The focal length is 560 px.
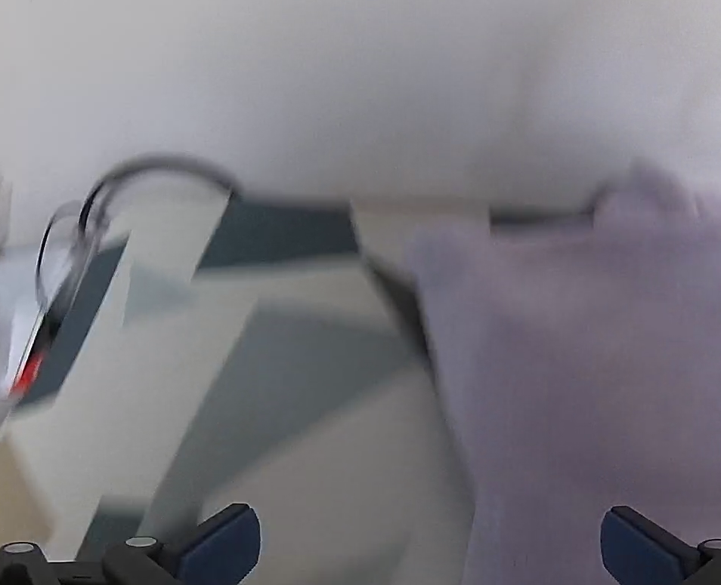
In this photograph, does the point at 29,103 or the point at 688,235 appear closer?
the point at 688,235

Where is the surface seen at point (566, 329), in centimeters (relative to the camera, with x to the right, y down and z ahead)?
(7.9, 1.3, 20.6)

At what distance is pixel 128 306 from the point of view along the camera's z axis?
1.070ft

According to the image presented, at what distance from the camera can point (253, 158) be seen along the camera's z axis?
1.250 feet

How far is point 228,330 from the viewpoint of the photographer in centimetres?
29.8

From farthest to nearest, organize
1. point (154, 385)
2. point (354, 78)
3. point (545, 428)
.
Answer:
point (354, 78) → point (154, 385) → point (545, 428)

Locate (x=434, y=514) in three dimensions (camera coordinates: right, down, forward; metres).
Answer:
(0.026, 0.082, 0.196)

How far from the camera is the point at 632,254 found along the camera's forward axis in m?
0.23

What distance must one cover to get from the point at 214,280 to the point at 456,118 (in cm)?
18.0

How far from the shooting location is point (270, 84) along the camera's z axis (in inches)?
13.64

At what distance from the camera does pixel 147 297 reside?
32.9 centimetres

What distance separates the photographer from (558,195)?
1.189ft

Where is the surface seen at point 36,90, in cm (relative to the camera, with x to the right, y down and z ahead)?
(-24.4, -15.9, 35.4)

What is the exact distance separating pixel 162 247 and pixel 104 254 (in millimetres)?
46

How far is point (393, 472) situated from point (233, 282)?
0.541 ft

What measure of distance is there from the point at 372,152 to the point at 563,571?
28.7 cm

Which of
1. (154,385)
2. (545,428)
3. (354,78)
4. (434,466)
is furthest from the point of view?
(354,78)

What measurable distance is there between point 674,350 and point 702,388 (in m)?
0.02

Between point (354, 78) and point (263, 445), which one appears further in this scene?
point (354, 78)

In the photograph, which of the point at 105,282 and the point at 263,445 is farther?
the point at 105,282

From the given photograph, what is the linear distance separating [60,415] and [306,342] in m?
0.14

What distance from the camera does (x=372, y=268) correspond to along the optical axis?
0.33m

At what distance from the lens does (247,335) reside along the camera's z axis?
29.3 centimetres
